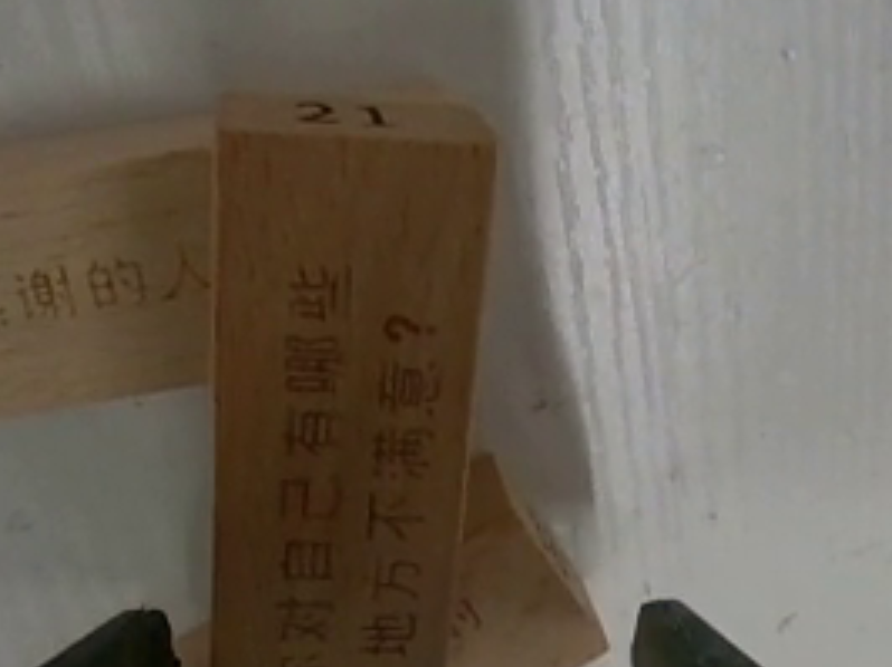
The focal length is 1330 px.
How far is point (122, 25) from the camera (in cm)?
13.0
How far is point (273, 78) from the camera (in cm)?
13.5
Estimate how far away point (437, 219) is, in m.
0.114
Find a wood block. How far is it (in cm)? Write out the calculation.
Location: (350, 202)
Opposite edges: (214, 453), (466, 458)
Size in the image = √((466 − 214)² + (458 − 453)²) = 252 px
Physical size ≈ 2.3 cm
Distance = focal length × physical size / size in the image = 1330 × 2.3 / 252 = 12.1 cm
